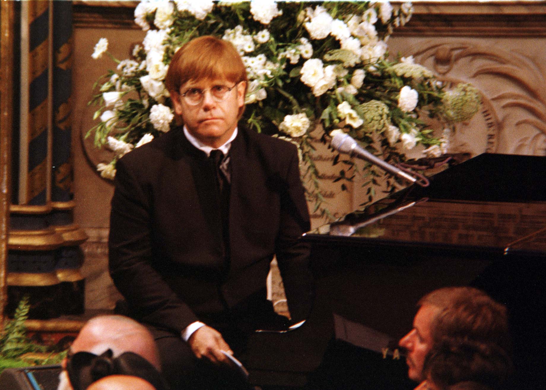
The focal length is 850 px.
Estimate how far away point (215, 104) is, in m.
2.093
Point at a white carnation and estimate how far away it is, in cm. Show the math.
Position in the image: (319, 23)
Endpoints: (318, 5), (319, 39)
Apparent size = √((319 - 318)² + (39 - 5)²) = 34 px
Physical size ≈ 9.0 cm
Distance = focal length · physical size / apparent size = 850 · 9.0 / 34 = 225.0 cm
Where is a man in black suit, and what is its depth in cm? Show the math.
Position in the image: (207, 219)
Endpoints: (202, 386), (213, 39)
Apparent size = √((213 - 202)² + (386 - 39)²) = 347 px
Physical size ≈ 87.0 cm
Distance = focal length · physical size / apparent size = 850 · 87.0 / 347 = 213.1 cm
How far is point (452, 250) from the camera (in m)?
1.701
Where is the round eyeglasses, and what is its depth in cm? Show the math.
Position in the image: (200, 94)
Endpoints: (183, 97), (238, 83)
Apparent size = √((238 - 183)² + (97 - 83)²) = 57 px
Physical size ≈ 14.2 cm
Distance = focal length · physical size / apparent size = 850 · 14.2 / 57 = 211.8 cm
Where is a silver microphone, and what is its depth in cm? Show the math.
Position in the image: (365, 155)
Endpoints: (332, 137), (415, 181)
Apparent size = √((415 - 332)² + (181 - 137)²) = 94 px
Physical size ≈ 21.2 cm
Distance = focal length · physical size / apparent size = 850 · 21.2 / 94 = 191.7 cm
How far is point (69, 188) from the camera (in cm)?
303.0
